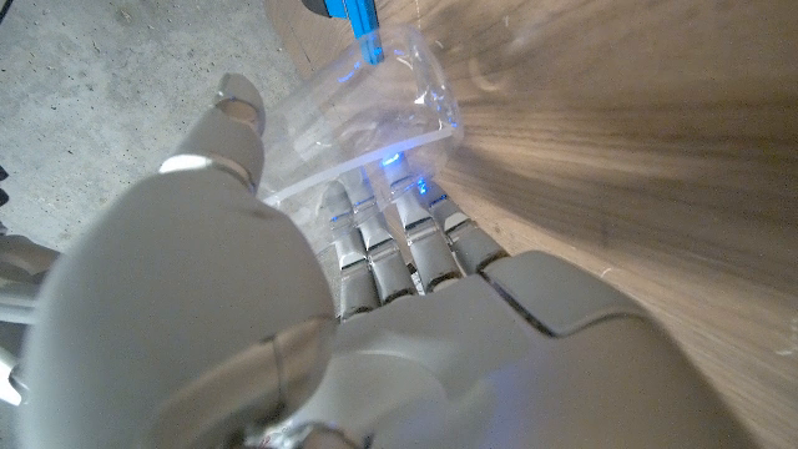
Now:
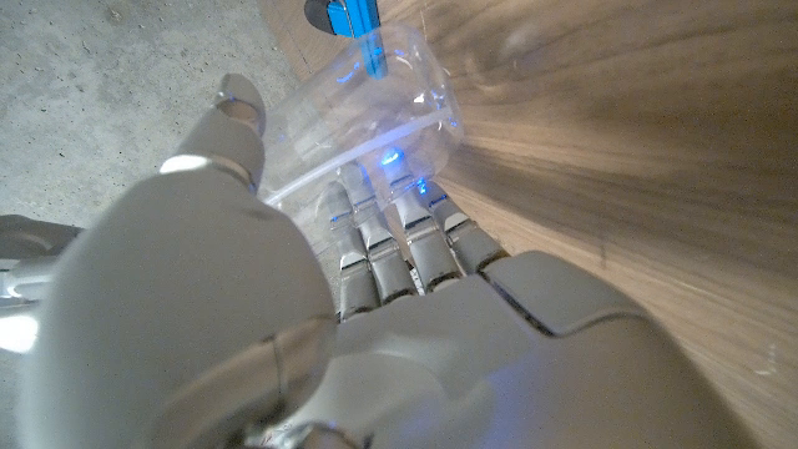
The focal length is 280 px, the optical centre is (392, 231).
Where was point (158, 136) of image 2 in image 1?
[164, 135]
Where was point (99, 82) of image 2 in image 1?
[108, 82]
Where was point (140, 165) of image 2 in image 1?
[146, 163]
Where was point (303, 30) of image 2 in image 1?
[305, 26]
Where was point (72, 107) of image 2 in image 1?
[82, 106]
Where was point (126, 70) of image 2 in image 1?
[134, 70]
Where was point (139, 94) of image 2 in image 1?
[146, 93]
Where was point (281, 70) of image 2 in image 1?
[286, 71]
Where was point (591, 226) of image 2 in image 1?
[591, 200]
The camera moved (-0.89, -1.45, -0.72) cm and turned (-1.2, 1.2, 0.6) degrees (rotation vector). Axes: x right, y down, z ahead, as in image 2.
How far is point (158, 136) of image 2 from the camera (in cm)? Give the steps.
Match in image 1: (164, 135)
Lens distortion: small
Corrected for the turn = (164, 135) rotated by (1.2, -1.2, -0.6) degrees = (151, 129)
Parallax in x = 151 - 158 = -7 px, too small to triangulate
Estimated depth ≈ 66.8 cm
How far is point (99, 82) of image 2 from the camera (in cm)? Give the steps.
Match in image 1: (108, 82)
Lens distortion: small, but non-square pixels can throw off triangulation
Estimated depth ≈ 59.9 cm
